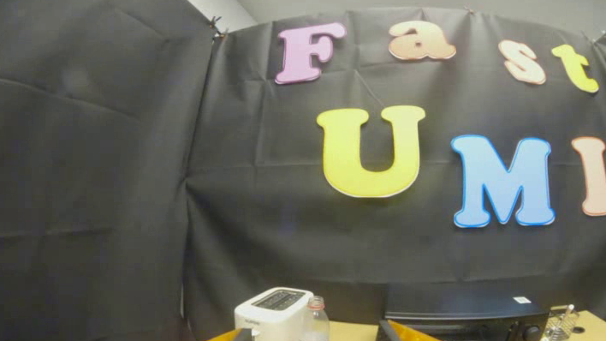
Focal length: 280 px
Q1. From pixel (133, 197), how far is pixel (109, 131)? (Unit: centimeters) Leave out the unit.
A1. 25

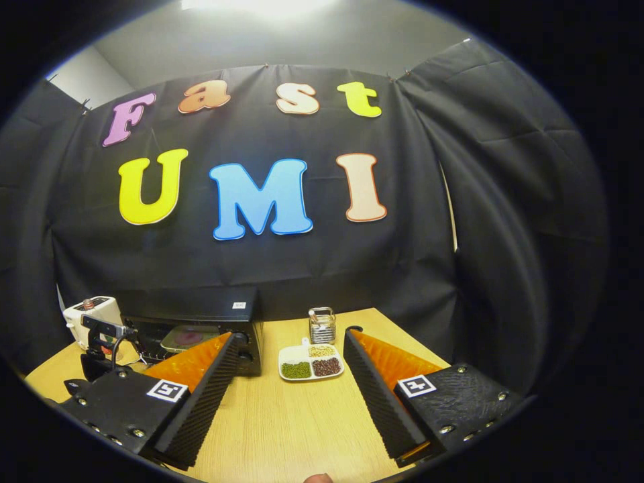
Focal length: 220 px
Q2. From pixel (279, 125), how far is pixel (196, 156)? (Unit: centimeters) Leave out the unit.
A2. 32

